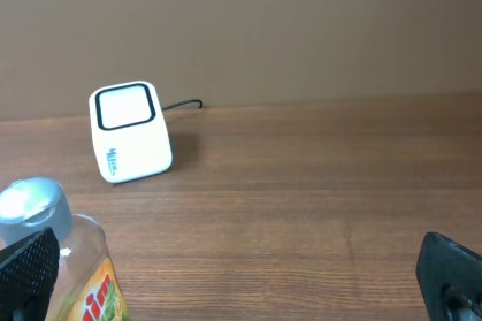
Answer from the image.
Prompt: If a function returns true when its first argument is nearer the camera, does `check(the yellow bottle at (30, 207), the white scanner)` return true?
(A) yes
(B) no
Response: A

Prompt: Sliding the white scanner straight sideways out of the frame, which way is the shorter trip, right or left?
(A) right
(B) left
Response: B

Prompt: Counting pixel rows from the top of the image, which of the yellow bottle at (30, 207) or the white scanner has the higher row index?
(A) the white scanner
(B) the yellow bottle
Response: B

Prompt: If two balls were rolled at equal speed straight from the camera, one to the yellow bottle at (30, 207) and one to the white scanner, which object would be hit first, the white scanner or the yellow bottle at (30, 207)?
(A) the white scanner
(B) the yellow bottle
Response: B

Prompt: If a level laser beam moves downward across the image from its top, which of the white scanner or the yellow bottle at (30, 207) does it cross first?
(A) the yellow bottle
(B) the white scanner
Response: B

